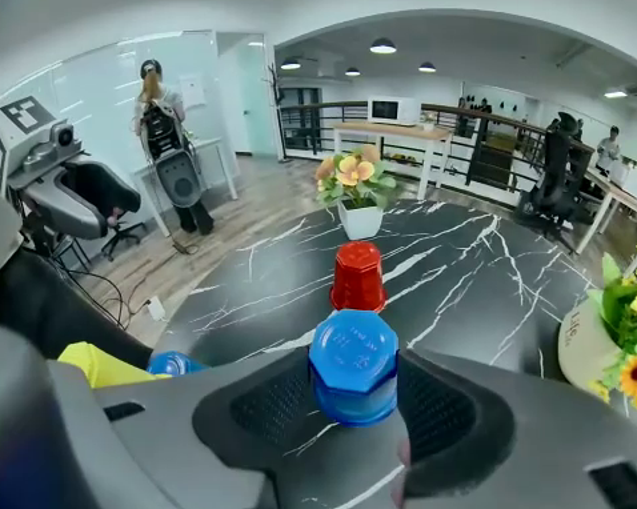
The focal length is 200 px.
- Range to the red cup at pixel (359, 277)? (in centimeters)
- about 21 centimeters
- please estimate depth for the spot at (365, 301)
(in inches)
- about 9 inches
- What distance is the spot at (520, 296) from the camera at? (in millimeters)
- about 214 millimeters
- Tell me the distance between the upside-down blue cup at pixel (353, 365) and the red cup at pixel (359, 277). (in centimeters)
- about 12 centimeters
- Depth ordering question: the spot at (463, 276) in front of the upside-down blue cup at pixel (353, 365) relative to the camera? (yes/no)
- no
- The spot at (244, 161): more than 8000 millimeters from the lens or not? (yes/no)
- no
